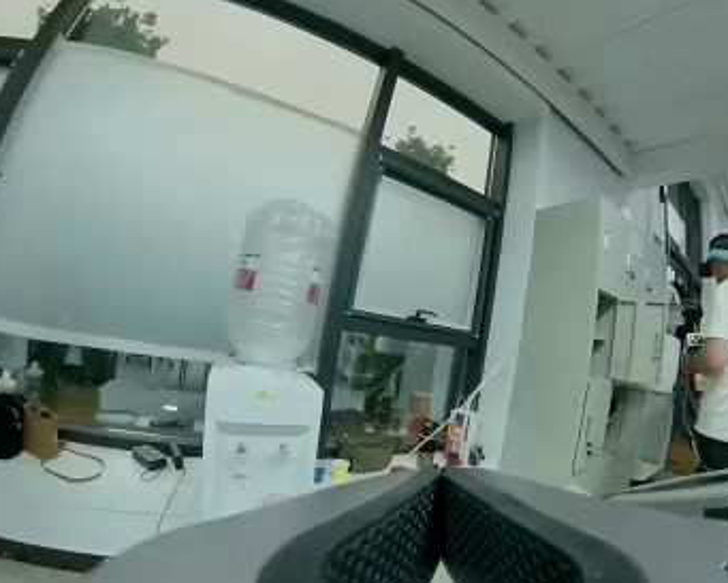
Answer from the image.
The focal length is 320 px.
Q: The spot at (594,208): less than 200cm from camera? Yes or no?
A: Yes
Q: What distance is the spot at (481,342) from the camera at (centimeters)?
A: Approximately 177.0cm
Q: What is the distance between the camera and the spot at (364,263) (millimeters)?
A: Approximately 1558mm
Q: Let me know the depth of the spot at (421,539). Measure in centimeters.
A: Approximately 8.0cm
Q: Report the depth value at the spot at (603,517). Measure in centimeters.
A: Approximately 5.2cm
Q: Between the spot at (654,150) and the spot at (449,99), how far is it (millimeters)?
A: Approximately 1868mm
